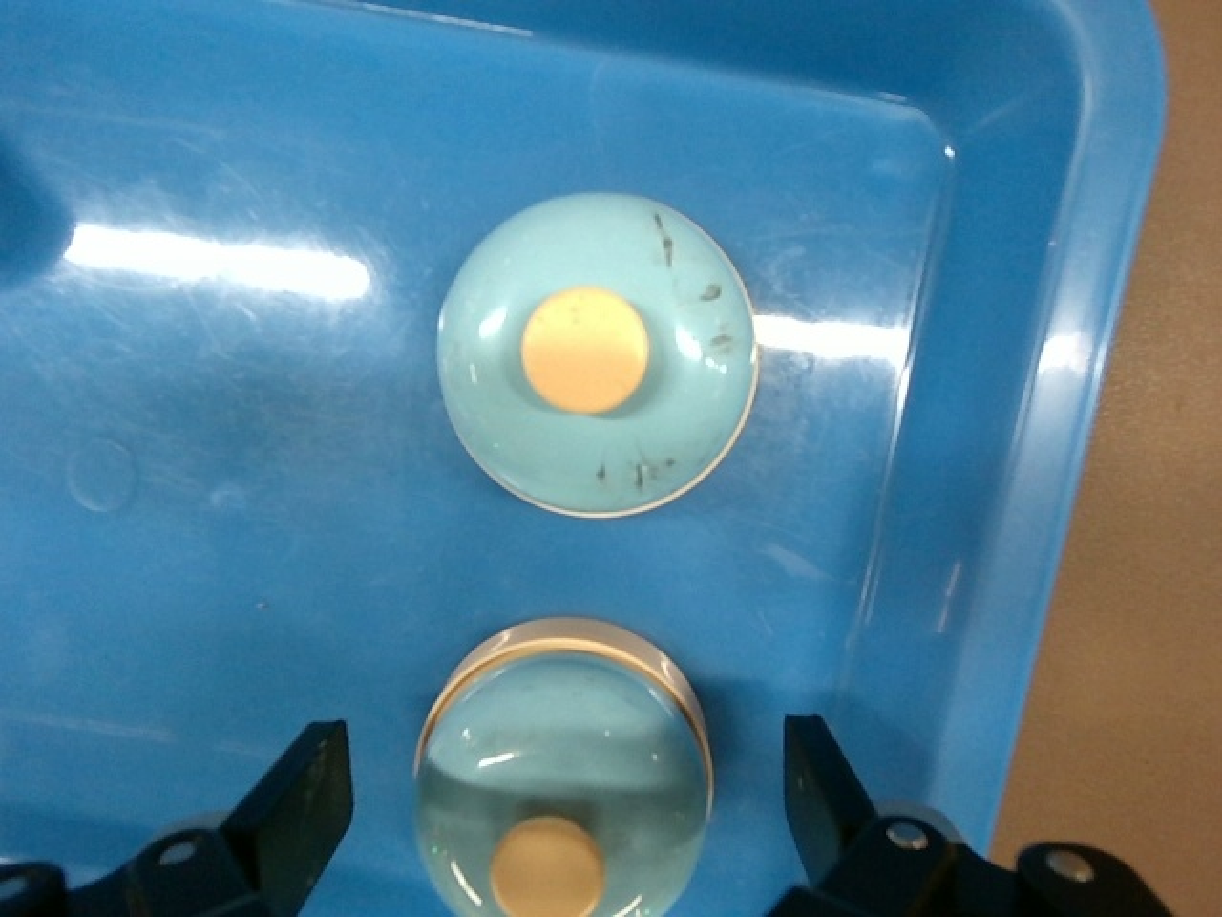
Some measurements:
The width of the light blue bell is 0.06 meters.
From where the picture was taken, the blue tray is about 0.13 meters away.
